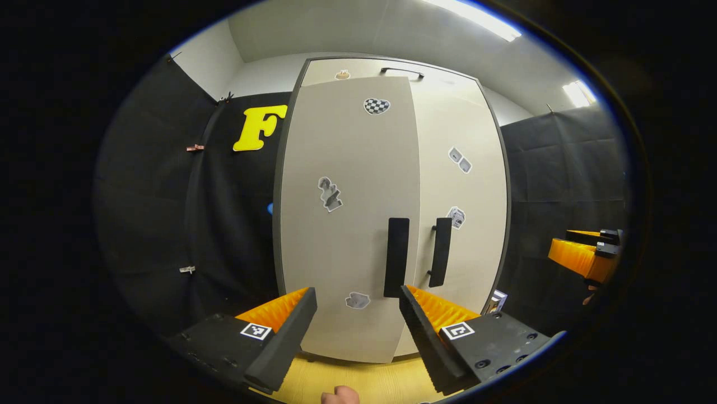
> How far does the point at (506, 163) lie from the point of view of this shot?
About 12.1 in
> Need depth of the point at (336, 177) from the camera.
About 11.1 in
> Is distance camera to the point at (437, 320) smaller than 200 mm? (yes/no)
Yes
